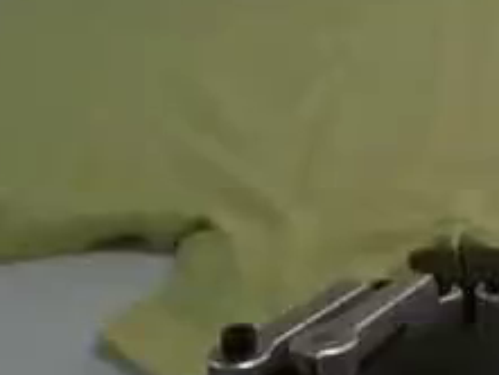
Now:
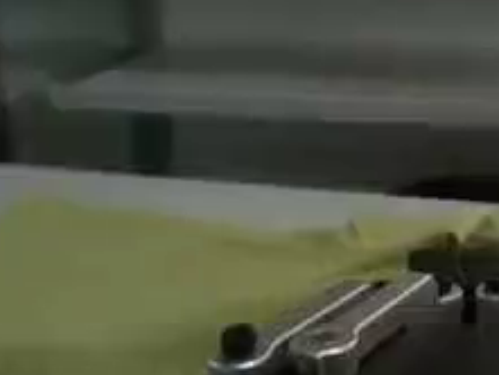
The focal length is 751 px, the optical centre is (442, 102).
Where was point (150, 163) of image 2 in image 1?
out of view
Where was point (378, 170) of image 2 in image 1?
out of view
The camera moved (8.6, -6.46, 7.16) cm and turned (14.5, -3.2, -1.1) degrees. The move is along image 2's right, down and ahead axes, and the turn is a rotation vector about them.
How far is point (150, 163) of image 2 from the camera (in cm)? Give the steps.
Same point in image 1: out of view, so can't triangulate
Depth: about 164.2 cm
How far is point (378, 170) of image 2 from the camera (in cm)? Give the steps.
Same point in image 1: out of view, so can't triangulate
Depth: about 156.1 cm
